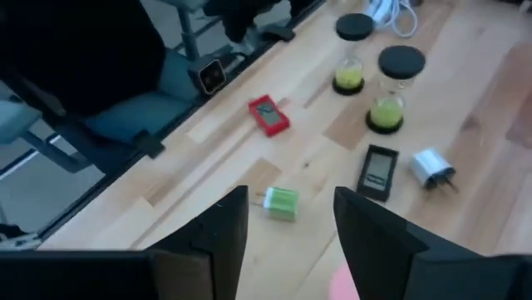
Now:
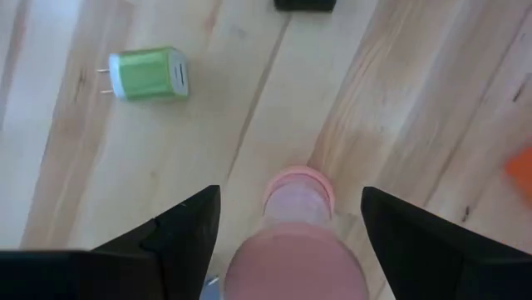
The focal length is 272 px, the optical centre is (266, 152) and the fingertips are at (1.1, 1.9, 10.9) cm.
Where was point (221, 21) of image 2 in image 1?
[324, 189]
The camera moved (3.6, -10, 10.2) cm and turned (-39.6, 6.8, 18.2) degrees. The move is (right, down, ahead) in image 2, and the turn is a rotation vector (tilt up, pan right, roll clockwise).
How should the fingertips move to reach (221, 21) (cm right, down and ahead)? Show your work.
Same point in image 1: (324, 189)
Lens distortion: small
With the camera's turn undone = (324, 189) rotated by (39.6, -6.8, -18.2) degrees = (274, -32)
Disparity in x = 274 - 221 = 53 px
Pixels from centre = 274 - 266 = 8 px
Depth = (focal length × move right - pixels from centre × move ahead) / disparity = (272 × 3.6 - 8 × 10.2) / 53 = (979.2 - 81.6) / 53 = 897.6 / 53 = 16.9 cm
Right of the camera = (x - centre x) × depth / focal length = (221 - 266) × 16.9 / 272 = -2.8 cm
Down from the camera = (y - centre y) × depth / focal length = (21 - 152) × 16.9 / 272 = -8.1 cm
From the fingertips = (right, down, depth) - fingertips = (-2.8, -8.1, 16.9) - (1.1, 1.9, 10.9) = (-3.9, -10.0, 6.0) cm
Between the fingers? no
